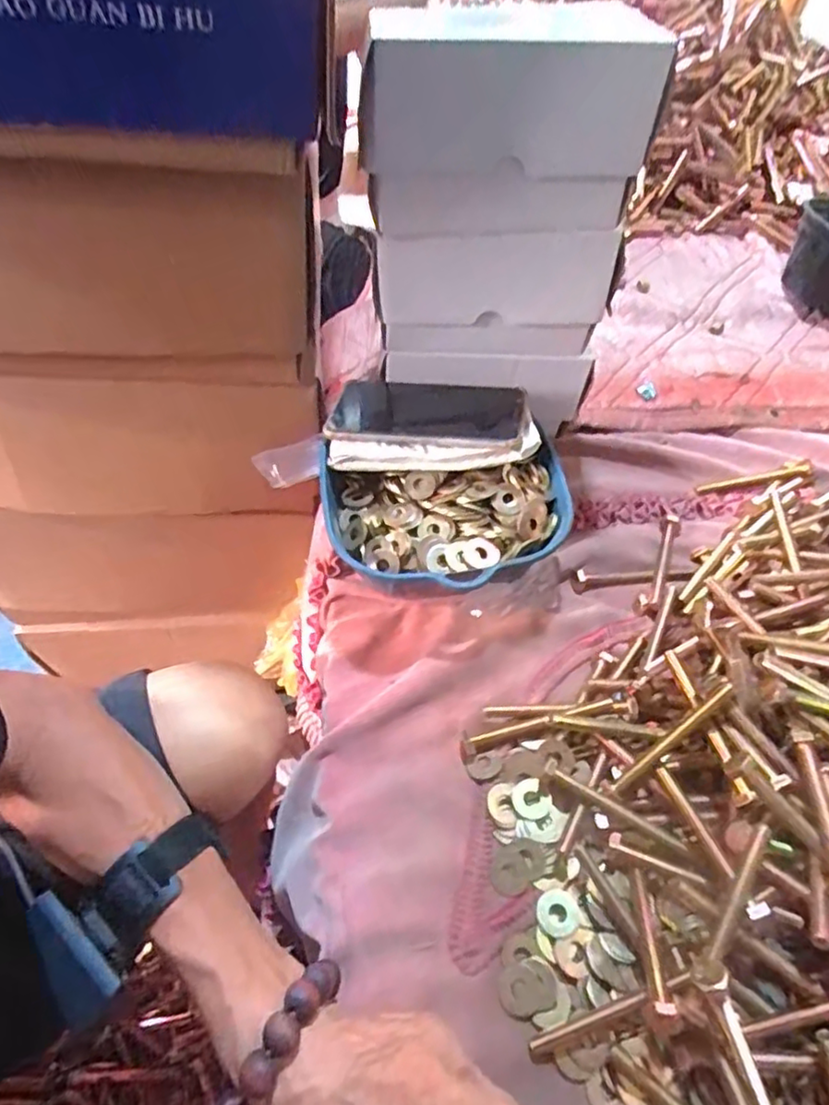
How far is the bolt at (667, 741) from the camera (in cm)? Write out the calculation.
Opposite edges: (613, 794), (732, 685)
Real size ≈ 10.2 cm
Size in the image = √((732 - 613)² + (794 - 685)²) = 161 px
Focal length ≈ 630 px
Depth = focal length × real size / size in the image = 630 × 10.2 / 161 = 39.9 cm
